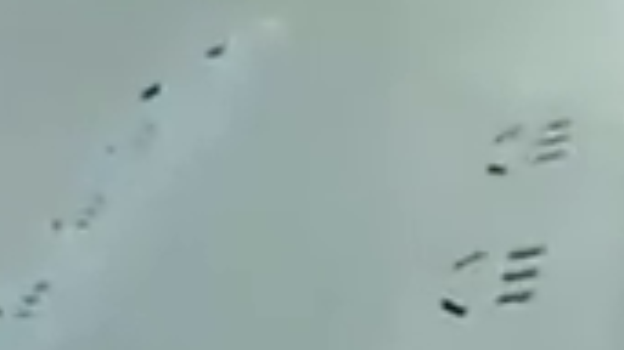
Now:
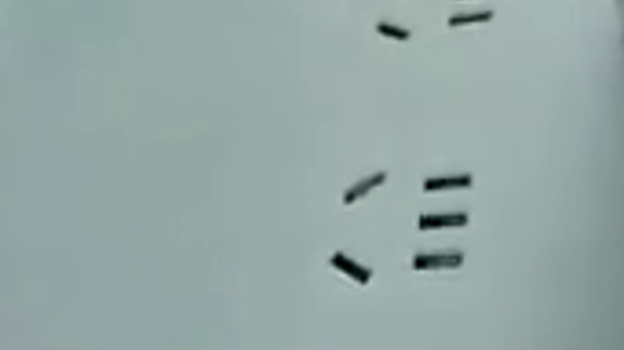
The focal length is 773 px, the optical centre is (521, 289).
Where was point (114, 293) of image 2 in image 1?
out of view
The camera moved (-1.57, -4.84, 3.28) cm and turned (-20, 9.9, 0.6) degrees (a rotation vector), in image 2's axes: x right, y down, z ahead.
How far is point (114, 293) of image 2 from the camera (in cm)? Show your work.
Match in image 1: out of view, so can't triangulate
Estimated depth: about 14.4 cm
